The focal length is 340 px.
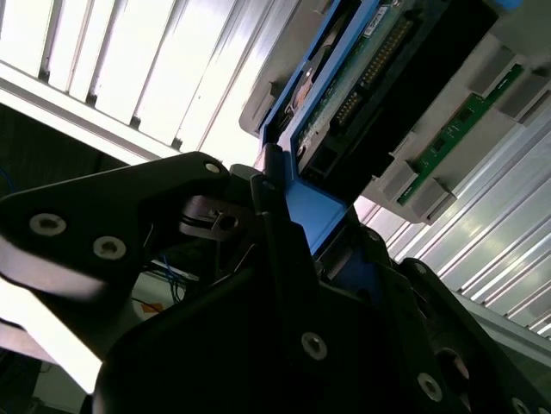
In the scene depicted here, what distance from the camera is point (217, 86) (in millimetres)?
285

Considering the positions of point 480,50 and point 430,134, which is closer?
point 480,50

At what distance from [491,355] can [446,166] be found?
25.0 cm

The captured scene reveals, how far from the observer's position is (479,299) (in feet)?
1.323

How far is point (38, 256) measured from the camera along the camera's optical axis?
62mm

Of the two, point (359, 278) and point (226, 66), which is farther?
point (226, 66)

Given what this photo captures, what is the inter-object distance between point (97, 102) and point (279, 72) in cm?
15.9

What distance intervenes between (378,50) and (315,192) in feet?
0.165

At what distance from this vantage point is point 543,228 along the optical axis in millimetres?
350

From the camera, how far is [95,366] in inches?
2.41

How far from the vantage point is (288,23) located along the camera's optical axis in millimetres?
259

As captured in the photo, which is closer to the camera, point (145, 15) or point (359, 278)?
point (359, 278)

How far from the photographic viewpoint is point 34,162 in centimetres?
119.1

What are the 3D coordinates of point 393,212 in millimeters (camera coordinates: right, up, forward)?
(116, -7, 334)

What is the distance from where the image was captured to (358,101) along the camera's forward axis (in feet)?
0.363

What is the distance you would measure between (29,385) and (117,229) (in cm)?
227.3

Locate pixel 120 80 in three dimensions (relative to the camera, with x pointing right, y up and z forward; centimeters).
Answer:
(-12.9, 10.4, 28.3)
